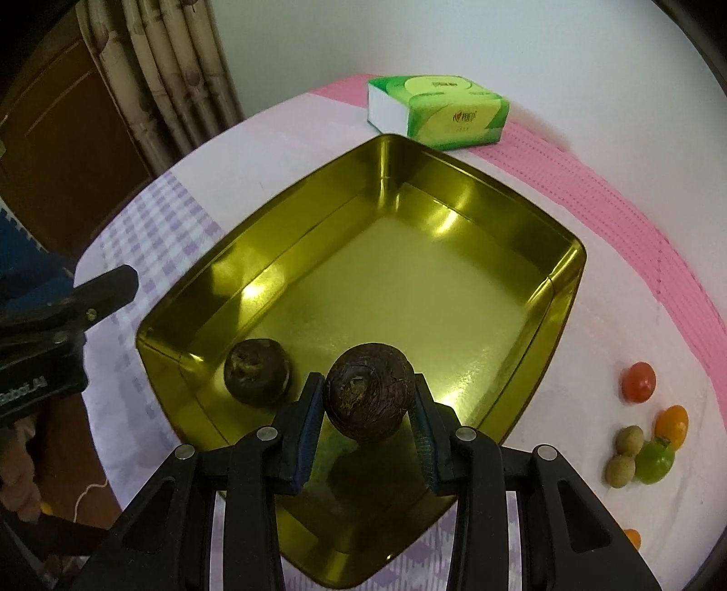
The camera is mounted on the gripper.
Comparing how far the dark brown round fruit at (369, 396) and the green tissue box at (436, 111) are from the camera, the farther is the green tissue box.
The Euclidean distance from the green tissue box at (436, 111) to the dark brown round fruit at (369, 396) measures twenty-five centimetres.
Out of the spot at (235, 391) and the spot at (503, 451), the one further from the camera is the spot at (235, 391).
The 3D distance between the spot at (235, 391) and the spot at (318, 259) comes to eleven centimetres.
